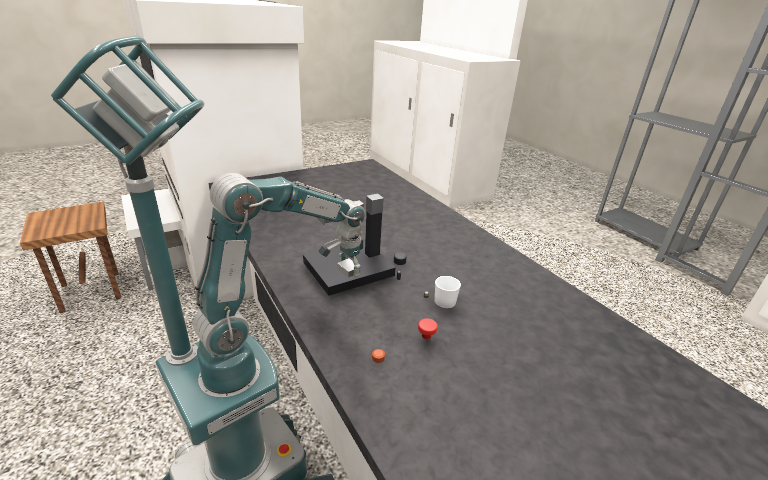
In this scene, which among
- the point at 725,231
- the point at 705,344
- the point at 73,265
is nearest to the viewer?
the point at 705,344

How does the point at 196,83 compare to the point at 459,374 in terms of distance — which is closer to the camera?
the point at 459,374

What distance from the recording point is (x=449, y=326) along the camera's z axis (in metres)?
1.42

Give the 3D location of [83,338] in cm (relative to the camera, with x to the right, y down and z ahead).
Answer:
(-172.2, 56.4, 243.6)

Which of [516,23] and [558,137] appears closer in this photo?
[516,23]

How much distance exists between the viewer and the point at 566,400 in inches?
46.30

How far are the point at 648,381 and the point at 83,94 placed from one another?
20.152 ft

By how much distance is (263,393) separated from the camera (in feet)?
3.87

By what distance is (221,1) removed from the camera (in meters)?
2.21

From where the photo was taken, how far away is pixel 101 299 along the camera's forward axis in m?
2.74

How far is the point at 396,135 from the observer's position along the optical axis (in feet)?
15.47

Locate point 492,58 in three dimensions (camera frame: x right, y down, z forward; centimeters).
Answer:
(97.8, -163.7, 383.3)

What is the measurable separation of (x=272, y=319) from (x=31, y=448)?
3.771ft

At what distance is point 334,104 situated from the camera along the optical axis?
6.73 meters

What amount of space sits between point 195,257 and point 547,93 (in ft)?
16.76

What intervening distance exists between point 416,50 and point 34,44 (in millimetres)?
4155

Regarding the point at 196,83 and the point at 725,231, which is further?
the point at 725,231

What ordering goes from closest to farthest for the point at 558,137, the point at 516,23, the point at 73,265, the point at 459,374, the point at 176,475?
1. the point at 459,374
2. the point at 176,475
3. the point at 73,265
4. the point at 516,23
5. the point at 558,137

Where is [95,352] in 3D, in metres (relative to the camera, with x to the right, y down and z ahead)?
(-1.595, 0.622, 2.350)

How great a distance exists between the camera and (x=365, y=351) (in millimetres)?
1297

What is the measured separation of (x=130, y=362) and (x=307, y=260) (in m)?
1.40

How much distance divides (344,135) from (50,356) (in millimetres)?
4587

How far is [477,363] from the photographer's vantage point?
50.33 inches
